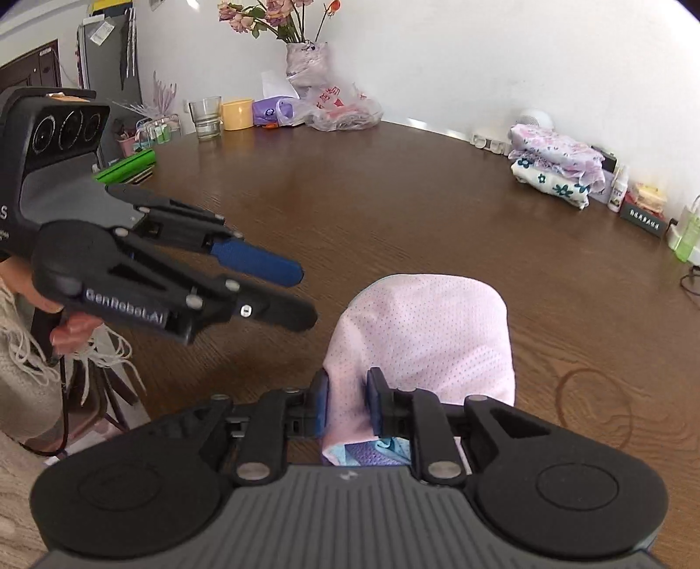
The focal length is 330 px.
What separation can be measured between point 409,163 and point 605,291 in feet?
1.245

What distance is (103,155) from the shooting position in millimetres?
2108

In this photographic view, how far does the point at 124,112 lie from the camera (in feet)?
6.483

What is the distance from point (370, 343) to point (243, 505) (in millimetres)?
115

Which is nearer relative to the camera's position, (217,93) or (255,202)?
(255,202)

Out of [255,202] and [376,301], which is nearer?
[376,301]

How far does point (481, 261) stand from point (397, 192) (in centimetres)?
17.5

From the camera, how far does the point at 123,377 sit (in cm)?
20.0

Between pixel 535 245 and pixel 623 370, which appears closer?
pixel 623 370

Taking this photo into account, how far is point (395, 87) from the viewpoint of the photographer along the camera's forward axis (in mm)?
758

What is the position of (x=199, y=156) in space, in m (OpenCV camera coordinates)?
(-0.321, -0.294, 0.592)

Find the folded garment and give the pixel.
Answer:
[420, 332]

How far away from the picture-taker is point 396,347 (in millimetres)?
157

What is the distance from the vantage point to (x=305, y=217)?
37.2 cm

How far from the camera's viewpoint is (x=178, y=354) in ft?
0.726

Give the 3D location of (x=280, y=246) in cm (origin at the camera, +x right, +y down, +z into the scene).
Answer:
(-7.3, -5.1, 32.7)

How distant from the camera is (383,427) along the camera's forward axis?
3.78 inches

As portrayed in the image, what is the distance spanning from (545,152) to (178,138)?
2.956 feet
